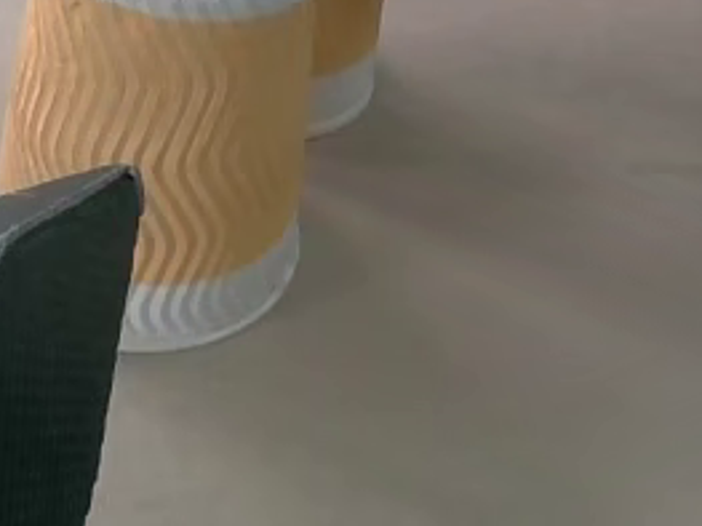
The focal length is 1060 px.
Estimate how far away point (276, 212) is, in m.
0.232
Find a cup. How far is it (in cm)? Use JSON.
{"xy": [172, 12], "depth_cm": 19.2}
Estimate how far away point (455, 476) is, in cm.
22.1
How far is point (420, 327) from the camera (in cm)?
25.1
